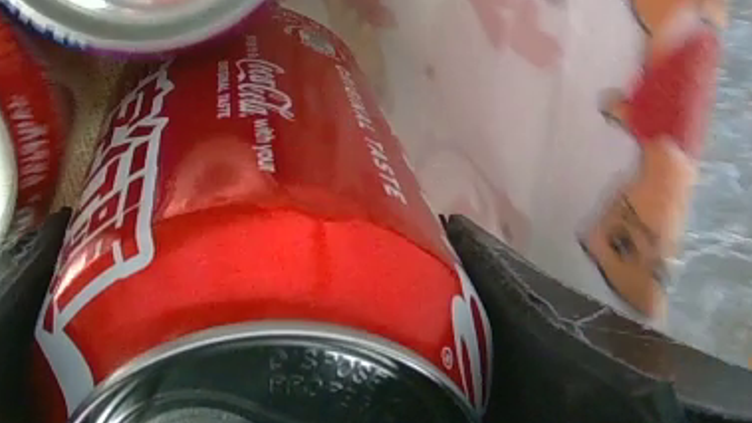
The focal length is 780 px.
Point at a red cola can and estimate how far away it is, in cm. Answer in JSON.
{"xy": [264, 360], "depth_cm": 8.5}
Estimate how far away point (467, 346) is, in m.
0.098
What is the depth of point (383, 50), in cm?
19.6
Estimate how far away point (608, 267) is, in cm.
11.7
